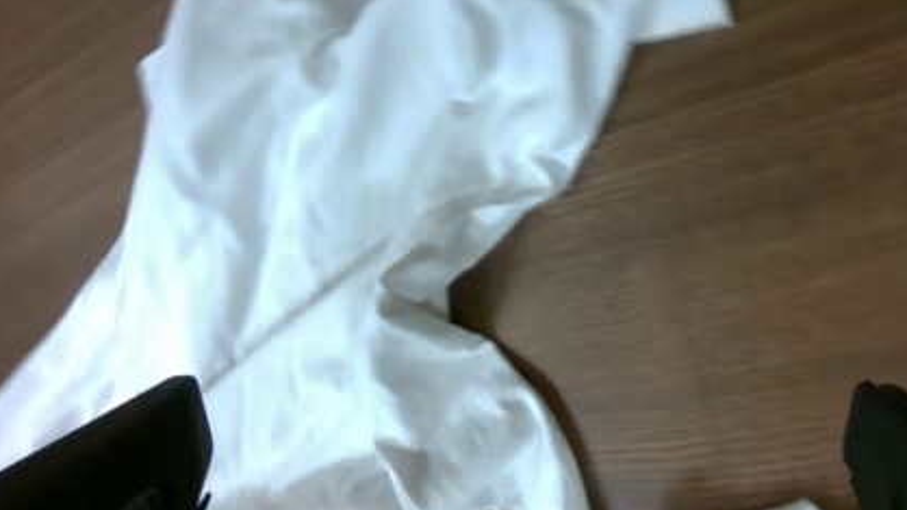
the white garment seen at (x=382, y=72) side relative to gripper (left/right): left
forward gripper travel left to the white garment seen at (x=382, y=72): 207 millimetres
